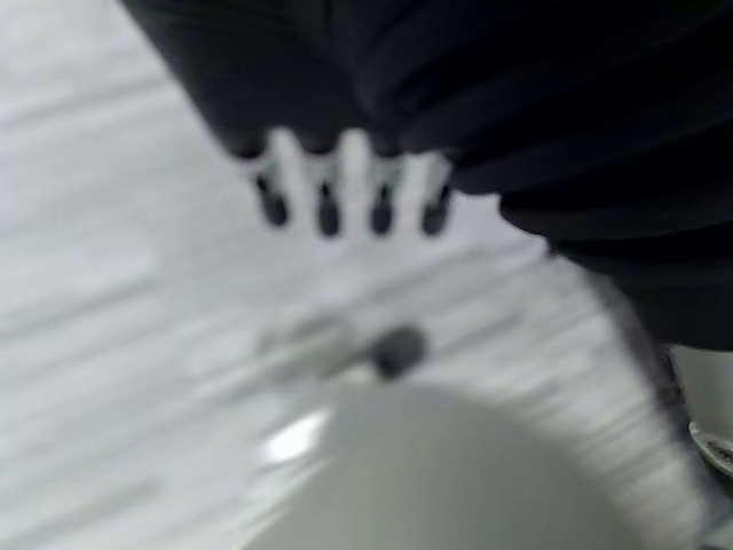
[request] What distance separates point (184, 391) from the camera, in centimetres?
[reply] 50.3 centimetres
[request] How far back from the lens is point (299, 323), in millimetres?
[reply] 539 millimetres
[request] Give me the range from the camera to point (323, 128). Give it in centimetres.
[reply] 11.3 centimetres
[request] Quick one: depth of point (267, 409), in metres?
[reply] 0.512 metres
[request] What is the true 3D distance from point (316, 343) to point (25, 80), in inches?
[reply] 23.9 inches
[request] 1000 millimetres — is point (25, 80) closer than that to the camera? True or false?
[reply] true
